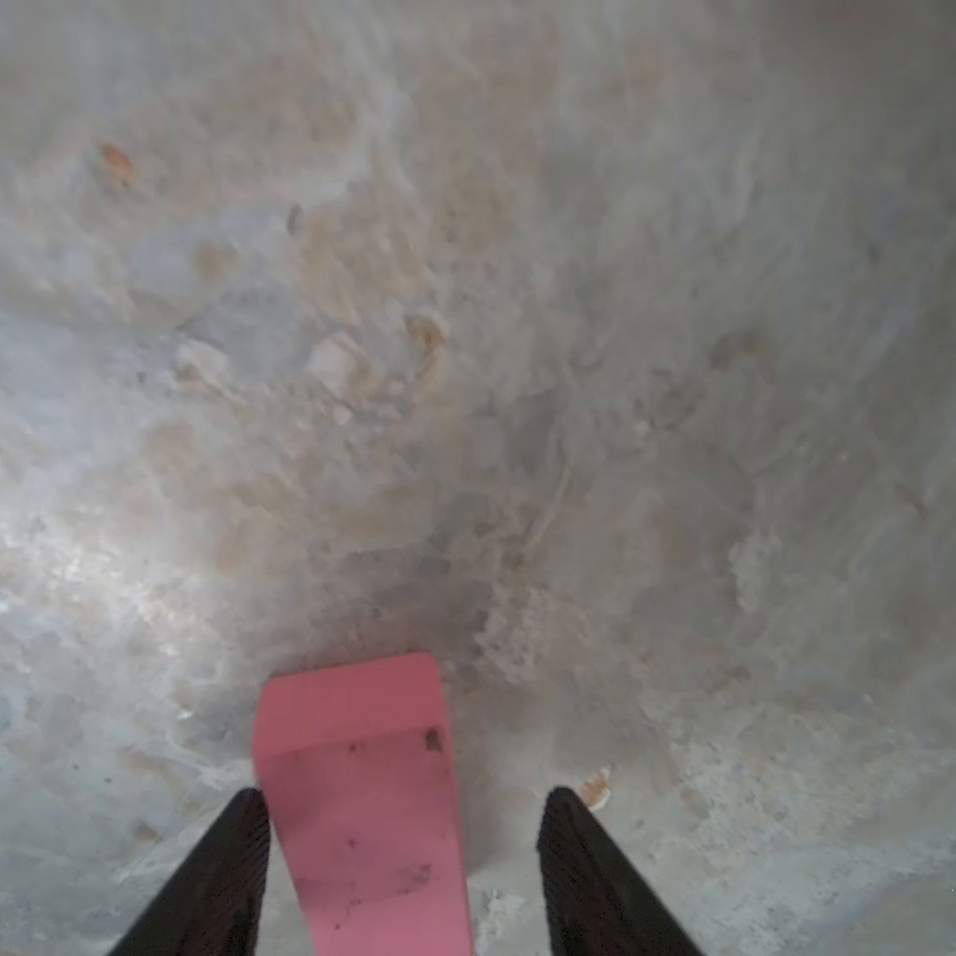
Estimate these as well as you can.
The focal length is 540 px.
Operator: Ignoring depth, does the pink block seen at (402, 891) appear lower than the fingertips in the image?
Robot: yes
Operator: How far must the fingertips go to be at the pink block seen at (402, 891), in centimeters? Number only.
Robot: 1.1
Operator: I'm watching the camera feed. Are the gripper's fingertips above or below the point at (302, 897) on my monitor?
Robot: above
